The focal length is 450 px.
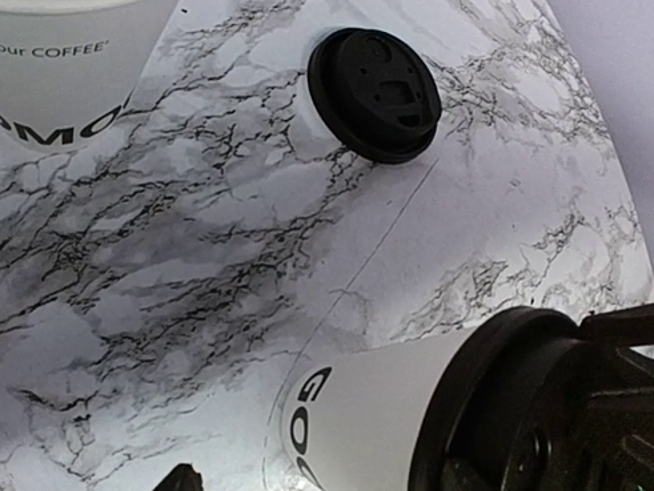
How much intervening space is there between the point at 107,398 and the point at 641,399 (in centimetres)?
18.0

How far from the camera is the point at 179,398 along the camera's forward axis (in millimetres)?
171

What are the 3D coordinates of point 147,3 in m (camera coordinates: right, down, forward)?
(-0.041, -0.056, 0.087)

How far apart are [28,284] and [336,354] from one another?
14.1cm

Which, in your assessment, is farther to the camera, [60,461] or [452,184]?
[452,184]

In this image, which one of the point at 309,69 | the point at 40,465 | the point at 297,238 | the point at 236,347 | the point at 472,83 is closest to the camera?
the point at 40,465

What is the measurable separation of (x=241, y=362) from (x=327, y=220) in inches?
3.23

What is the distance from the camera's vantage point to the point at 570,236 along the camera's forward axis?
0.349 metres

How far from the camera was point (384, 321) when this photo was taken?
0.230 meters

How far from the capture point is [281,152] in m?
0.219

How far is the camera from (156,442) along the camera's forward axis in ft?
0.530

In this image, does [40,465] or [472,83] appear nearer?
[40,465]

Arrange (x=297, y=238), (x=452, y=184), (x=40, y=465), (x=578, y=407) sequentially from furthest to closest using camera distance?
(x=452, y=184), (x=297, y=238), (x=40, y=465), (x=578, y=407)

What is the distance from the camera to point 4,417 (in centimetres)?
13.3

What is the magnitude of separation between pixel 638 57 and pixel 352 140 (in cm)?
46.8

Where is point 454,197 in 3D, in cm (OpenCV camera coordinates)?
(8.1, -3.0, 27.8)

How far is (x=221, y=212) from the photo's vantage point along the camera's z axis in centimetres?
19.8

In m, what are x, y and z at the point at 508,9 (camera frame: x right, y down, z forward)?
(0.185, -0.239, 0.390)

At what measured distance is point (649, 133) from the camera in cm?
45.7

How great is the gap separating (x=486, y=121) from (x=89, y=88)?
0.279 m

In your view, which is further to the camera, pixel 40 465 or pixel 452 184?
pixel 452 184

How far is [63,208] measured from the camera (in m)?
0.162

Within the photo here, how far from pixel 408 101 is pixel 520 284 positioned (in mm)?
148
